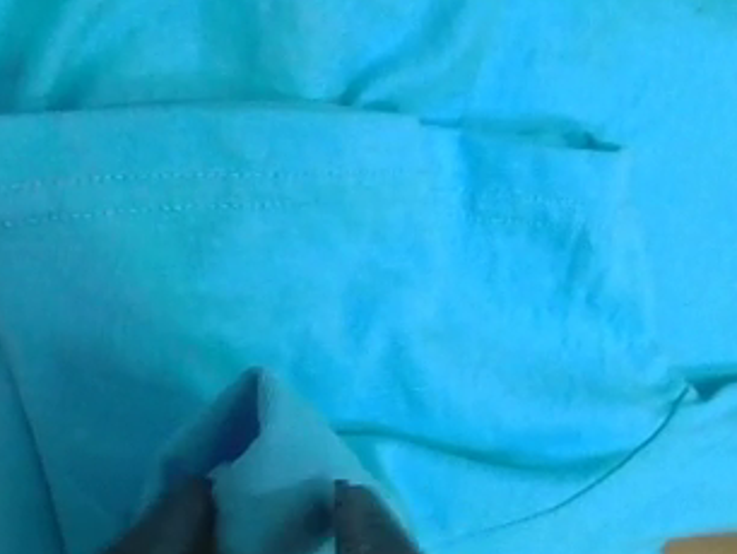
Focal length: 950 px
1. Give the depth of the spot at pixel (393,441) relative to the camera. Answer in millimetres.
215mm.
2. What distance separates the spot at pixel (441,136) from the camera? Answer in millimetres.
220mm.
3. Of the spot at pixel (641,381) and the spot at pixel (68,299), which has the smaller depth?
The spot at pixel (68,299).
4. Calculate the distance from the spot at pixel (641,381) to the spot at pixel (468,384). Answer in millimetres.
59mm.
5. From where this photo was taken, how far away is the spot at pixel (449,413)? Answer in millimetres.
222mm.
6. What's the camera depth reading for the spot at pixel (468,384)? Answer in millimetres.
225mm.
